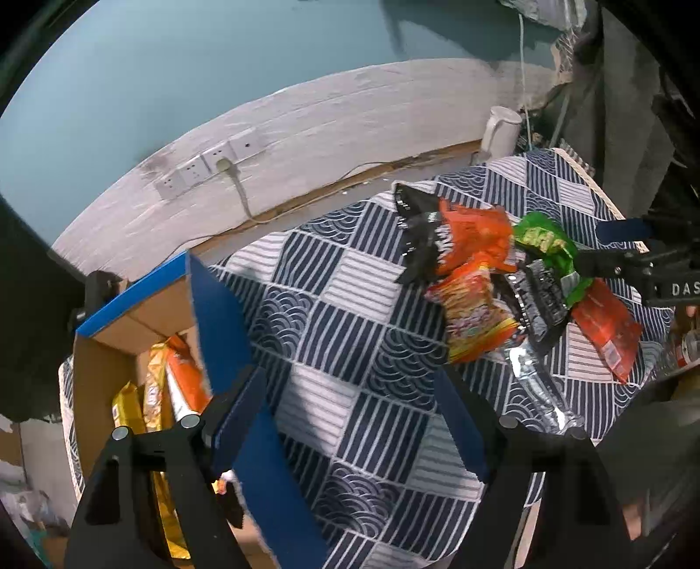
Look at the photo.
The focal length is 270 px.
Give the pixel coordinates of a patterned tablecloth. <350, 307>
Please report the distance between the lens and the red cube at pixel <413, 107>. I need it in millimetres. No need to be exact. not visible
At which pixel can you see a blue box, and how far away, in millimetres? <131, 315>, 239 millimeters
